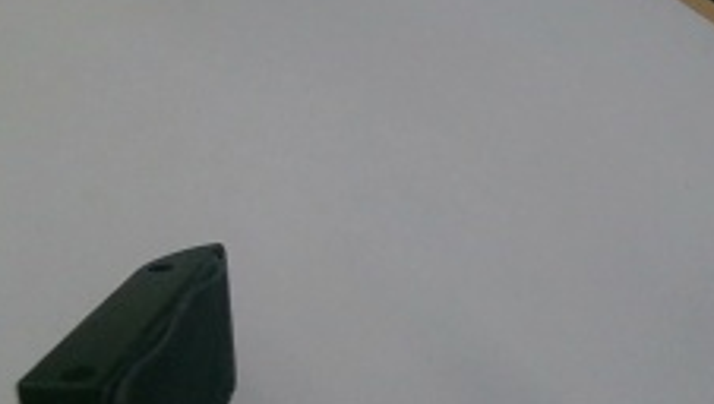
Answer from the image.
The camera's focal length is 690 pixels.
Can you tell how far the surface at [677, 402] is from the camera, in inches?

7.1 in

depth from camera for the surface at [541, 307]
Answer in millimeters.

195 mm

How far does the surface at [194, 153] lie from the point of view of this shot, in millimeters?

207 mm

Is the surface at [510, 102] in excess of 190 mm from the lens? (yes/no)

Yes

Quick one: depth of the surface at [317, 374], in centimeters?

16.3 cm

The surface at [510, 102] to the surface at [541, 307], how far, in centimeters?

10.3 cm

